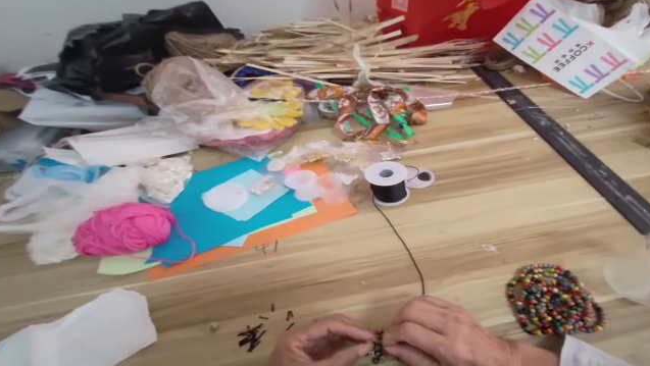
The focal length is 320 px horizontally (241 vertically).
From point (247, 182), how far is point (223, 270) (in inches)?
7.61

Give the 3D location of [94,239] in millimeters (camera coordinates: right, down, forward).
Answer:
(-297, 105, 502)

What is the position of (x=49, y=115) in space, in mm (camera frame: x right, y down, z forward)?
(-450, -145, 680)

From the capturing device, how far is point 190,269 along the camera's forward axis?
1.555 feet

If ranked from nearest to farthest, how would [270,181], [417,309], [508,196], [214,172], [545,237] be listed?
[417,309]
[545,237]
[508,196]
[270,181]
[214,172]

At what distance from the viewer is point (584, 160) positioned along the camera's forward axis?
44.0 cm

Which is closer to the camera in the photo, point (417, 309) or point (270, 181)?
point (417, 309)

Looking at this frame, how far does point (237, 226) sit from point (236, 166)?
0.170 meters

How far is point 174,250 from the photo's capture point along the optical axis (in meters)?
0.509

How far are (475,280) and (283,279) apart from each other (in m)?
0.244

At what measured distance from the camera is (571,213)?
0.376 metres

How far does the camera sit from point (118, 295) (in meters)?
0.466

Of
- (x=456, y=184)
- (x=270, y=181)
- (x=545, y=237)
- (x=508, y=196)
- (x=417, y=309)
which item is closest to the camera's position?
(x=417, y=309)

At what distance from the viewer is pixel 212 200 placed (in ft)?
1.850

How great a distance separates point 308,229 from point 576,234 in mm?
372

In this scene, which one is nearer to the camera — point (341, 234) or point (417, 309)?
point (417, 309)

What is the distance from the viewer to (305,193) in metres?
0.514

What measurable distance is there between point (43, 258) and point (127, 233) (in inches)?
6.43

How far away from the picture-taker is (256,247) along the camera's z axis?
0.476m

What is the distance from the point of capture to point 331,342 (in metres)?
0.324

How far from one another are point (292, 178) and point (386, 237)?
19.0cm

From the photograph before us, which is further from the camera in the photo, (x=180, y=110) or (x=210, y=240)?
(x=180, y=110)

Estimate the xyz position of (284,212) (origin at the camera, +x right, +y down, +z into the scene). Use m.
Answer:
(-0.058, 0.063, 0.513)
